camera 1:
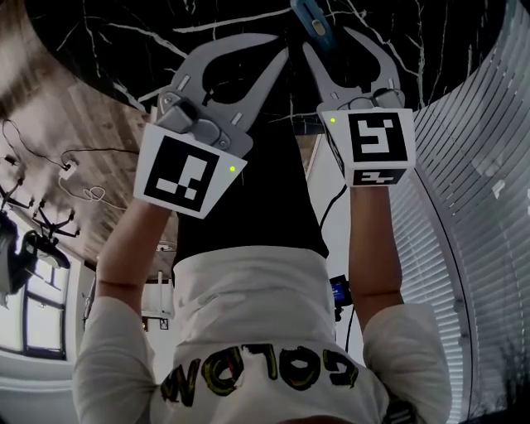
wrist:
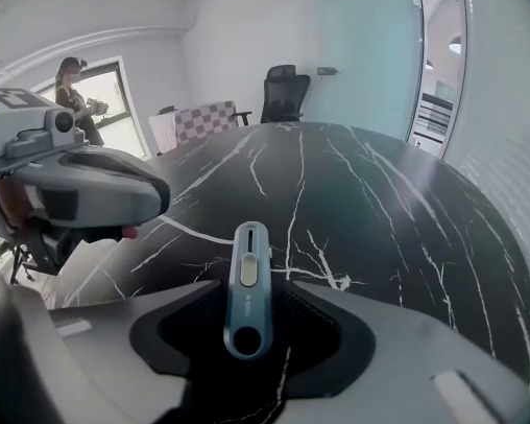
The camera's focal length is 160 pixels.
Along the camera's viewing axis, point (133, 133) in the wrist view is 210.1 cm out.
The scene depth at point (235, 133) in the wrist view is 46.8 cm.
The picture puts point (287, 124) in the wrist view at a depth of 51.1 cm.
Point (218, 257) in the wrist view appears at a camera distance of 13.3 cm.
